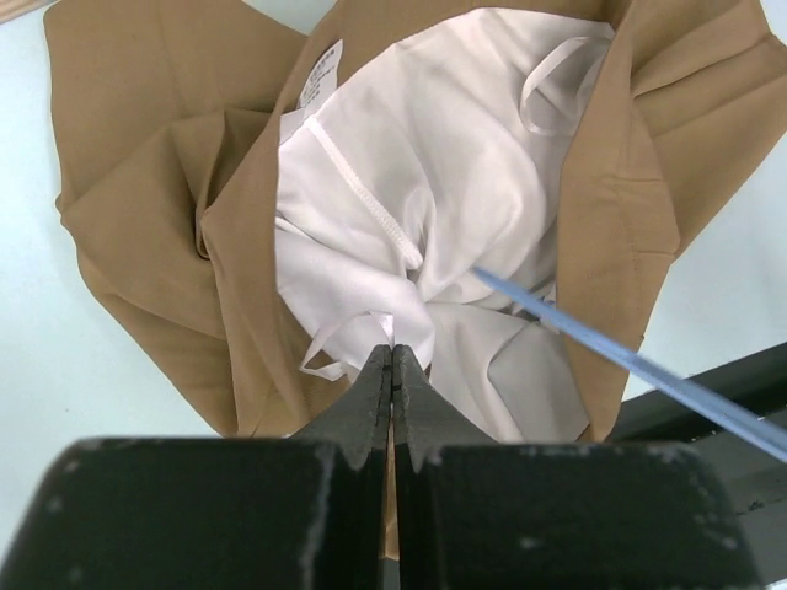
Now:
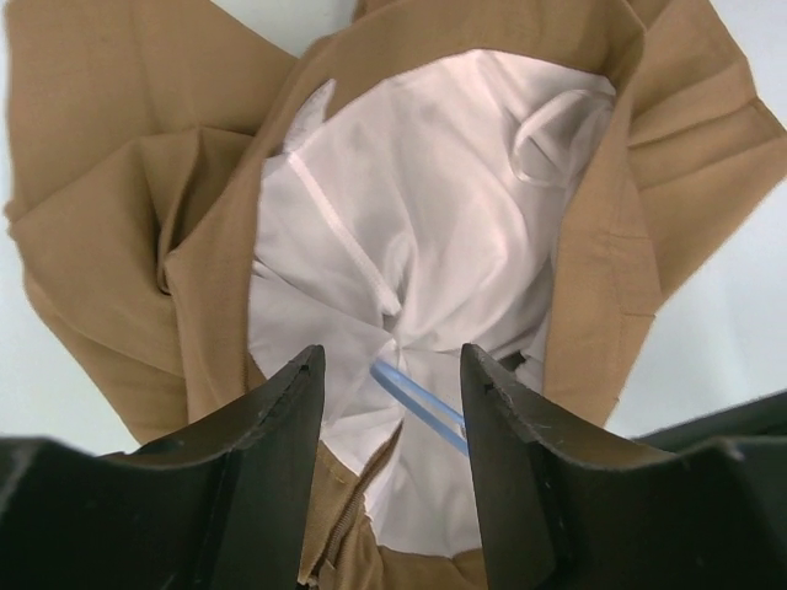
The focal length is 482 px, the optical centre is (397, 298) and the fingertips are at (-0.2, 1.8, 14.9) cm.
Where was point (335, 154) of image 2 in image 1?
[349, 117]
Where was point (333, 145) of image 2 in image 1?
[347, 109]
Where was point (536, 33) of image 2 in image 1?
out of view
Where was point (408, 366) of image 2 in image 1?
[434, 319]
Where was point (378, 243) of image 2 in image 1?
[396, 200]
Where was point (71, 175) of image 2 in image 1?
[112, 165]
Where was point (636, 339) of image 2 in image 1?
[656, 276]
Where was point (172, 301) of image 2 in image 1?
[211, 264]
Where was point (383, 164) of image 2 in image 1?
[395, 124]
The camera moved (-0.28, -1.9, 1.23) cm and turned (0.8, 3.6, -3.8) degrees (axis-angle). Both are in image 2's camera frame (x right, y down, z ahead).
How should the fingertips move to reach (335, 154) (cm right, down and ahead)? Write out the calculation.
Same point in image 1: (349, 117)
Lens distortion: small
Corrected for the turn = (349, 117) rotated by (-0.8, -3.6, 3.8) degrees = (330, 120)
Shift in y = 120 - 154 = -34 px
Pixels from centre = 120 - 298 = -178 px
Depth = (focal length * move down - pixels from centre * move ahead) / shift = (482 * (-1.9) - (-178) * 1.23) / (-34) = (-915.8 - (-218.94)) / (-34) = -696.86 / (-34) = 20.5 cm
Right of the camera = (x - centre x) * depth / focal length = (335 - 397) * 20.5 / 482 = -2.6 cm
Down from the camera = (y - centre y) * depth / focal length = (154 - 298) * 20.5 / 482 = -6.1 cm
Offset = (right, down, depth) - fingertips = (-2.6, -6.1, 20.5) - (-0.2, 1.8, 14.9) = (-2.4, -7.9, 5.6) cm
Between the fingers? no
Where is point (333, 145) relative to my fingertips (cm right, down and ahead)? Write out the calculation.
Same point in image 1: (347, 109)
Lens distortion: small
Corrected for the turn = (347, 109) rotated by (-0.8, -3.6, 3.8) degrees = (329, 111)
Shift in y = 111 - 145 = -34 px
Pixels from centre = 111 - 298 = -187 px
Depth = (focal length * move down - pixels from centre * move ahead) / shift = (482 * (-1.9) - (-187) * 1.23) / (-34) = (-915.8 - (-230.01)) / (-34) = -685.79 / (-34) = 20.2 cm
Right of the camera = (x - centre x) * depth / focal length = (333 - 397) * 20.2 / 482 = -2.7 cm
Down from the camera = (y - centre y) * depth / focal length = (145 - 298) * 20.2 / 482 = -6.4 cm
Offset = (right, down, depth) - fingertips = (-2.7, -6.4, 20.2) - (-0.2, 1.8, 14.9) = (-2.5, -8.2, 5.3) cm
Between the fingers? no
